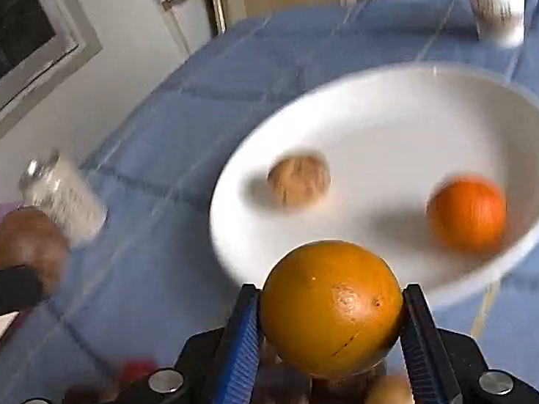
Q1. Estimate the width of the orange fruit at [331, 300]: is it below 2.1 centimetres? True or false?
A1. False.

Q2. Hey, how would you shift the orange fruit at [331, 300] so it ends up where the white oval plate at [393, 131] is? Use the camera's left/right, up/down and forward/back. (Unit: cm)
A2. Right by 5.2 centimetres, up by 7.2 centimetres, forward by 28.2 centimetres.

